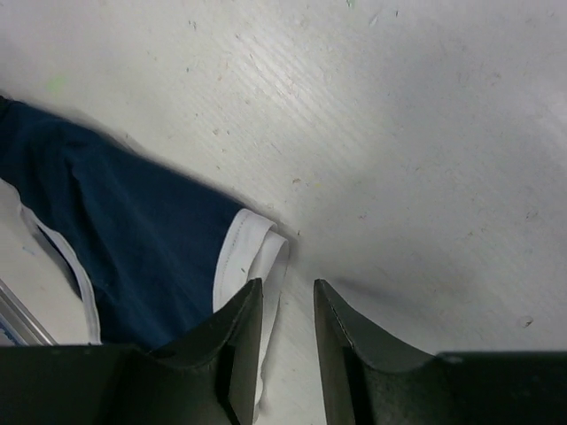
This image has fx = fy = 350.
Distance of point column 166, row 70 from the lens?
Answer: Roughly 6.3in.
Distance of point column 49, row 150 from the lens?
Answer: Roughly 8.1in.
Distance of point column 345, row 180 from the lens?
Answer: Roughly 5.5in.
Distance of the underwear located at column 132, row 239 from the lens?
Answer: Roughly 7.8in.
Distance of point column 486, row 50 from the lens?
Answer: Roughly 4.1in.
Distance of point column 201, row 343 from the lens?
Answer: Roughly 3.1in.
